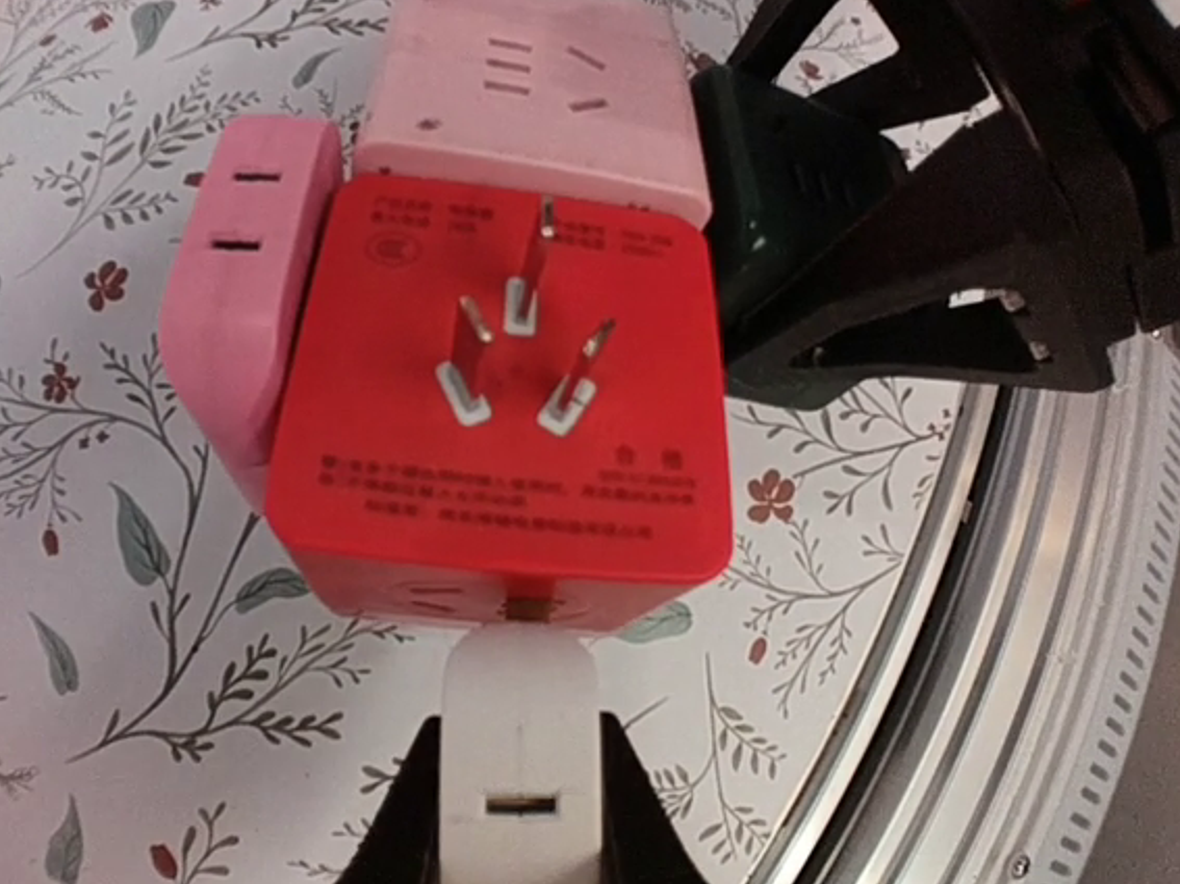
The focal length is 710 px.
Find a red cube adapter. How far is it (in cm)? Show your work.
Position in the image: (504, 433)
Endpoints: (289, 385), (725, 431)
Apparent size = sqrt((725 - 289)^2 + (431 - 385)^2) = 438 px
True size: about 5.8 cm
Distance from the camera = focal length * true size / apparent size = 710 * 5.8 / 438 = 9.4 cm
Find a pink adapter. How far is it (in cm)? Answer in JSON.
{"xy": [531, 86], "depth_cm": 11.2}
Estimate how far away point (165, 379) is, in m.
0.200
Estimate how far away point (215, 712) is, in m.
0.173
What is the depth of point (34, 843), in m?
0.149
